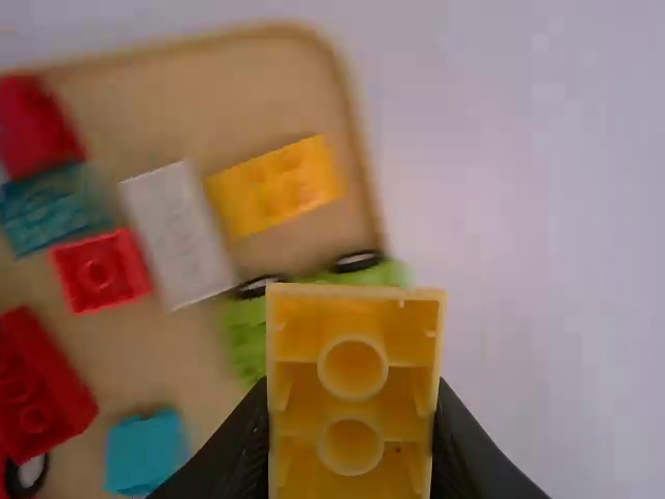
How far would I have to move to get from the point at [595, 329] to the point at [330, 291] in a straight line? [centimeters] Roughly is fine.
Roughly 24 centimeters in a straight line.
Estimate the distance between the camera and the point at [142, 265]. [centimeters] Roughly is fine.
Estimated at 19 centimeters.
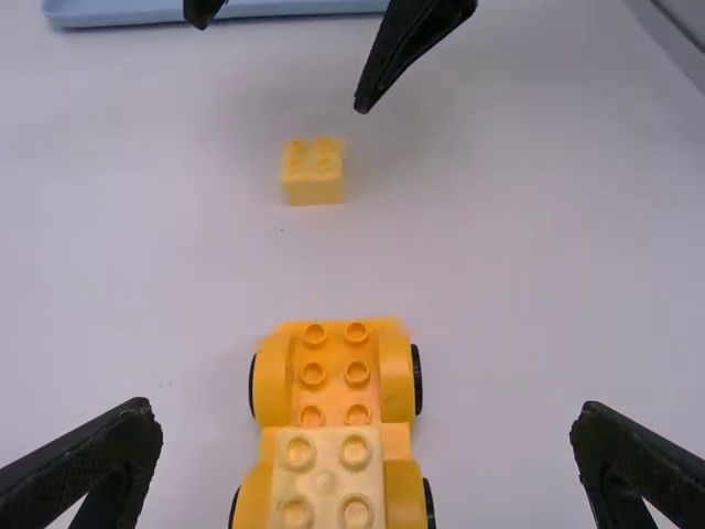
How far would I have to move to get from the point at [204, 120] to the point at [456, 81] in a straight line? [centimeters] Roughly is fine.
Roughly 18 centimeters in a straight line.
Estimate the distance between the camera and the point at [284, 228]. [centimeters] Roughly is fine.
Estimated at 23 centimeters.
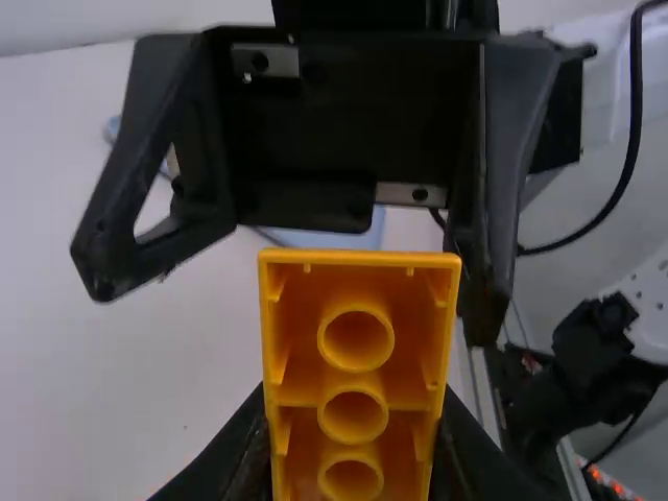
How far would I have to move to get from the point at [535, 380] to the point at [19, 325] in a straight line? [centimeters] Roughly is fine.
Roughly 46 centimeters in a straight line.
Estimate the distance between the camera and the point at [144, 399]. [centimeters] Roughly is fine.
Estimated at 29 centimeters.
